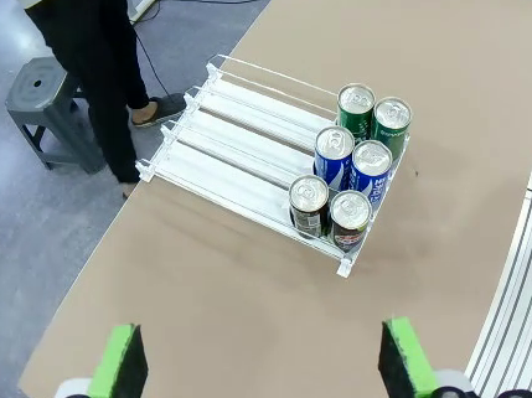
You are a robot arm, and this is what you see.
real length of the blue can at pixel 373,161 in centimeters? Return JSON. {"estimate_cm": 7.1}
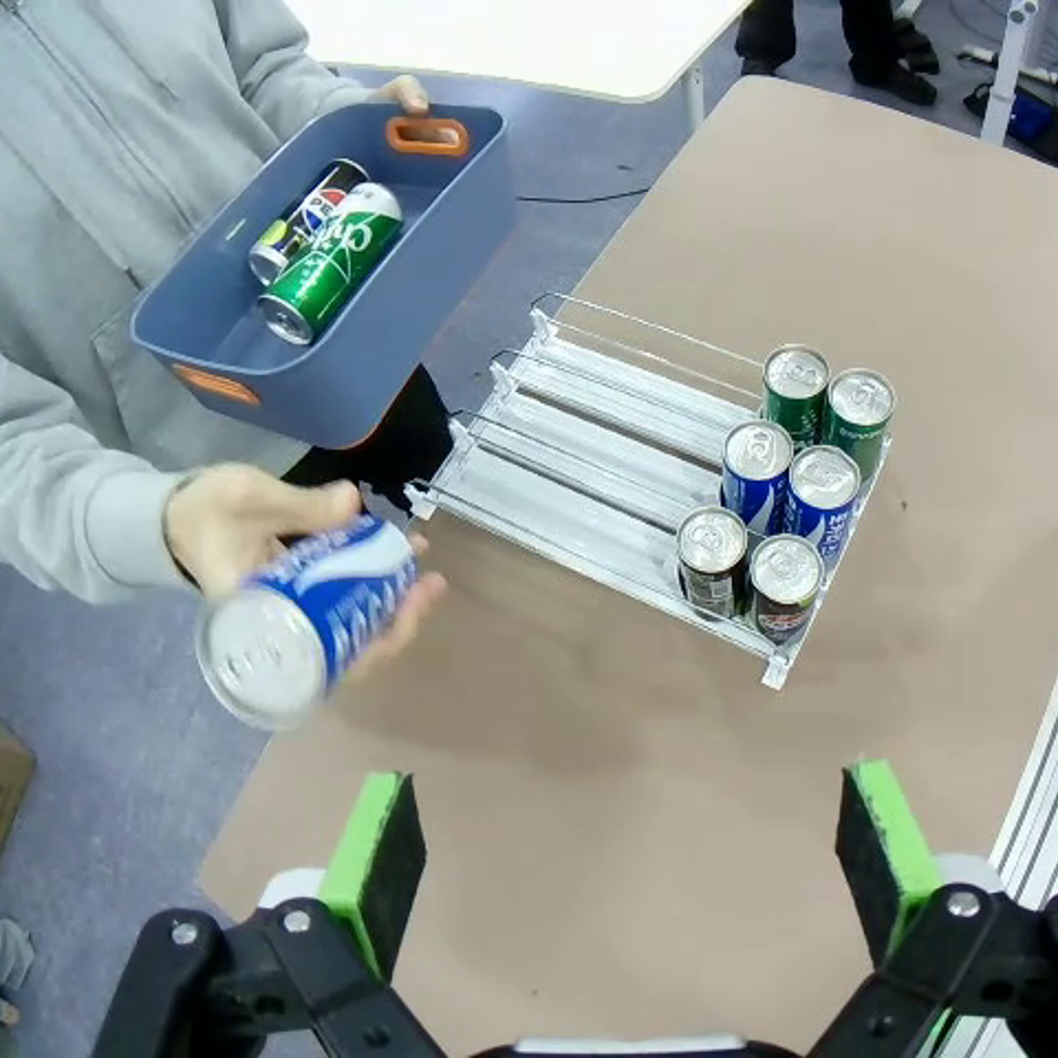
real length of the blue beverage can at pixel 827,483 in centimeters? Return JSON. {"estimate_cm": 7.0}
